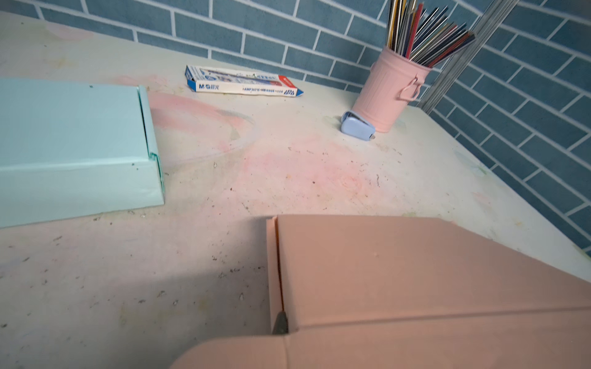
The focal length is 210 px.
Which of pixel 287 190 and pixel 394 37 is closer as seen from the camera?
pixel 287 190

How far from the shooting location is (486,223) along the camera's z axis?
0.330 m

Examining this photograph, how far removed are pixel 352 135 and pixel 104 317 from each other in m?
0.380

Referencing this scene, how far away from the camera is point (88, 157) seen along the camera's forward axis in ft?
0.457

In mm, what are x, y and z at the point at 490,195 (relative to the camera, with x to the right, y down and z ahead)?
(396, -12, 403)

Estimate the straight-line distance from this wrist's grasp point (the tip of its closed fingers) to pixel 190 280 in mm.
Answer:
89

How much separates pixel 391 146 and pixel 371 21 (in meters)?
0.286

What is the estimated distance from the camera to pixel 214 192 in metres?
0.205

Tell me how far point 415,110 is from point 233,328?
27.90 inches

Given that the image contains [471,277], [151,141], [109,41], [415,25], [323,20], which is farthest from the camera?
[323,20]

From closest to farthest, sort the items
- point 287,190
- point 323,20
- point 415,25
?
1. point 287,190
2. point 415,25
3. point 323,20

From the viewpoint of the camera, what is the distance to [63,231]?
14.6 centimetres

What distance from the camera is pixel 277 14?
409mm

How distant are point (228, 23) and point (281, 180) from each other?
0.351m

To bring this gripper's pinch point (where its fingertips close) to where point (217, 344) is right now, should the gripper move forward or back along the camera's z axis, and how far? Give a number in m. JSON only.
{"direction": "back", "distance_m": 0.035}

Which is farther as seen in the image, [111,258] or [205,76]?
[205,76]

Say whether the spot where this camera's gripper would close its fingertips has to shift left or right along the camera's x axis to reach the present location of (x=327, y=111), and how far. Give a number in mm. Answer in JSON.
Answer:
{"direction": "right", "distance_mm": 79}

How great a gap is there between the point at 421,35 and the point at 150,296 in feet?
1.747

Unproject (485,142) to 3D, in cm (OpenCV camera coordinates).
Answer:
(52.9, -14.8, 55.2)

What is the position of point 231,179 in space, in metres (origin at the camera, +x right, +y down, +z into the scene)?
(-0.061, -0.022, 0.223)

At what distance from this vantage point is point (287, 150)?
0.287 meters

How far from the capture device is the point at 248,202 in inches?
8.26

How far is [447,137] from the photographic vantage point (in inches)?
21.35

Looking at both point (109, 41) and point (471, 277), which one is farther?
point (109, 41)

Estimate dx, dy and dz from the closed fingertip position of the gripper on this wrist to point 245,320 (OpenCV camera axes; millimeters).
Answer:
(-29, 27, 51)

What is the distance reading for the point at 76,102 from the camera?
6.59 inches

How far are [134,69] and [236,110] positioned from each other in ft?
0.502
